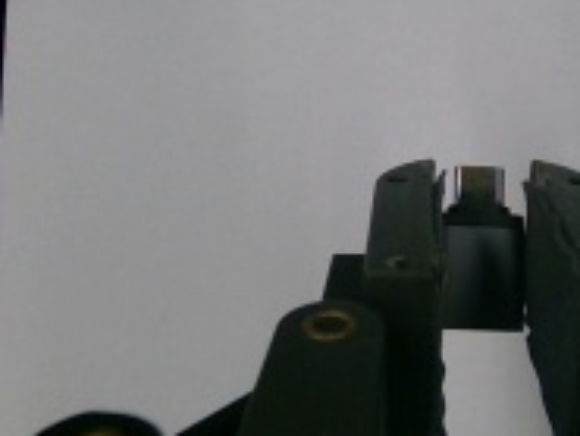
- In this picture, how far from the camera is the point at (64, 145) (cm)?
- Roughly 20.7 cm.
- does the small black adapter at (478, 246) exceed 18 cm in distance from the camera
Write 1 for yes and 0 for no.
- 0
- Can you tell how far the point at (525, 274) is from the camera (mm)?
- Depth: 89 mm.
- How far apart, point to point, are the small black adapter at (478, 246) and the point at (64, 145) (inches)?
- 5.9 in or so.
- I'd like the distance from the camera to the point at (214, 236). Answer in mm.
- 190 mm, roughly.
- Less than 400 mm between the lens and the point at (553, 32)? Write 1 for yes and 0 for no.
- 1
